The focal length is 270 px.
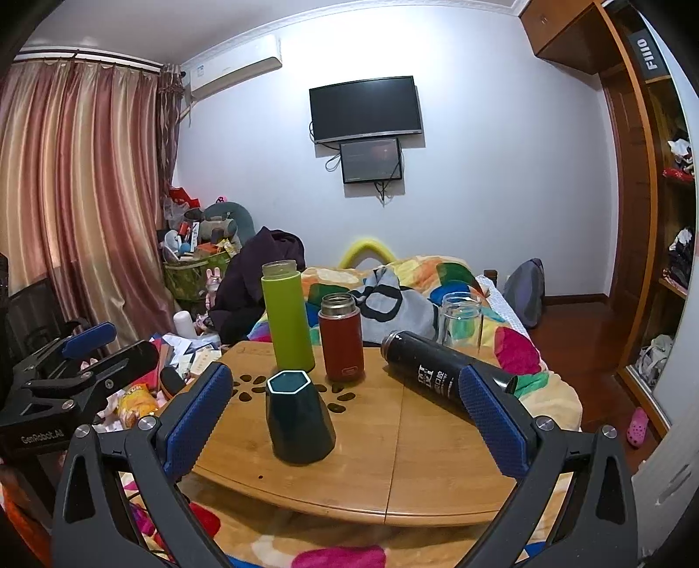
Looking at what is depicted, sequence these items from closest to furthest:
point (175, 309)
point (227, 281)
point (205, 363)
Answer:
1. point (205, 363)
2. point (227, 281)
3. point (175, 309)

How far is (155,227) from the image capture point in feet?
5.777

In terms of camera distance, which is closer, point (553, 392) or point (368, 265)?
point (553, 392)

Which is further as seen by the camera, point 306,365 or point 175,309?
point 175,309

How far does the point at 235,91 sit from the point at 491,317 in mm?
2381

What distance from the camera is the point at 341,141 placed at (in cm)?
166.1

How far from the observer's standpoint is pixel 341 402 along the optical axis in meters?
0.348

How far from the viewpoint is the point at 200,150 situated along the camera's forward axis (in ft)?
6.215

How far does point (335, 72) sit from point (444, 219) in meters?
1.343

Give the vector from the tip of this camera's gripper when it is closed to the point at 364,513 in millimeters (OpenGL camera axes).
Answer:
(18, -163, -51)

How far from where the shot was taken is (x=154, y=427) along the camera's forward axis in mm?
63

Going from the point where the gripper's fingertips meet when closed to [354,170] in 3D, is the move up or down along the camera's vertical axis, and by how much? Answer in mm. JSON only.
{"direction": "up", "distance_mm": 839}

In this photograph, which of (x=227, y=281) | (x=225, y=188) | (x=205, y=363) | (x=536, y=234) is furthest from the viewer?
(x=225, y=188)

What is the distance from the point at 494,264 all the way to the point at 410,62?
63.18 inches

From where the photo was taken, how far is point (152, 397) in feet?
1.979

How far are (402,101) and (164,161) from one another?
76.90 inches

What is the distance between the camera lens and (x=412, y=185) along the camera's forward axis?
1.701m

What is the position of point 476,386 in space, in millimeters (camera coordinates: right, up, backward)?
(55, -39, -96)

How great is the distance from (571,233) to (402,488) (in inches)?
87.98

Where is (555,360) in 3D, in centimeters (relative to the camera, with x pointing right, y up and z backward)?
(124.6, -41.1, -118.1)

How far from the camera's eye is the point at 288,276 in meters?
0.388

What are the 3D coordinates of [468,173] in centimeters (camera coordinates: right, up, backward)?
(85.2, 79.7, -157.8)

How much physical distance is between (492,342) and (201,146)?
8.149 feet

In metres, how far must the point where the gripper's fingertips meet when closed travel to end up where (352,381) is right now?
0.283

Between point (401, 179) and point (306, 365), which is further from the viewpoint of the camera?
point (401, 179)

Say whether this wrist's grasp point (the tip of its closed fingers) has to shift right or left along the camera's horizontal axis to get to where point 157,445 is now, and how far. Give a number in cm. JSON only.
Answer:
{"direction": "left", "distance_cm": 5.9}

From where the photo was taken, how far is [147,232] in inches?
65.07
